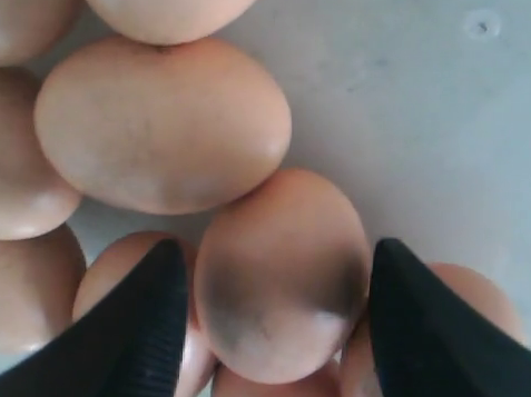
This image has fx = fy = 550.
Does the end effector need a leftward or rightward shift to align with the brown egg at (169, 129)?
left
